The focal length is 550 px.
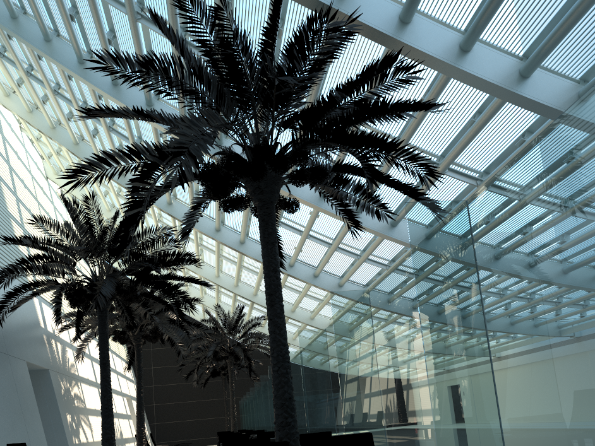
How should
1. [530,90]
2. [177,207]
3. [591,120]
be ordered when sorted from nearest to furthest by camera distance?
[591,120], [530,90], [177,207]

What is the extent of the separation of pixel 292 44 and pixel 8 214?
1226 cm

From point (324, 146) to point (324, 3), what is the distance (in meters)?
1.96

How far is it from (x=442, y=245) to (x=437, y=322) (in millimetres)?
604

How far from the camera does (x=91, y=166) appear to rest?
7631 mm

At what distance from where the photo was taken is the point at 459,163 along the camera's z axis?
1154 cm

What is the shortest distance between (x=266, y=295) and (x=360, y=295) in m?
1.31

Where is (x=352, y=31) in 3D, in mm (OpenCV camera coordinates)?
(688, -2356, 7466)

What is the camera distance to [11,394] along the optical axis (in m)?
11.7

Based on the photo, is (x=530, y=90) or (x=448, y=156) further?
(x=448, y=156)

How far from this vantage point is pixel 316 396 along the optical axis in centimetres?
916

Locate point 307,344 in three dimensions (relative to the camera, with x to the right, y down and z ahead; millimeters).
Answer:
(171, 2123, 9475)

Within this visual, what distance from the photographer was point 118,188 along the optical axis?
2311cm

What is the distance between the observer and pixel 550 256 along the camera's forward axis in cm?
330

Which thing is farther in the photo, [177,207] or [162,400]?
[162,400]

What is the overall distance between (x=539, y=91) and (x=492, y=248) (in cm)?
537

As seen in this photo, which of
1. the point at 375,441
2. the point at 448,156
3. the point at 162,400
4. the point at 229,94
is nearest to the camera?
the point at 375,441

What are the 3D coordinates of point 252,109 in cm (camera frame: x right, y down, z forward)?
(-61, -152, 798)

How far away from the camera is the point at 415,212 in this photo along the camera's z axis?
169 inches

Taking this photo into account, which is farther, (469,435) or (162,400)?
(162,400)

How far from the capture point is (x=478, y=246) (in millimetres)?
4181

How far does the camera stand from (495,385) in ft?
12.7

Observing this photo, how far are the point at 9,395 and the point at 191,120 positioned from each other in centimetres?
881
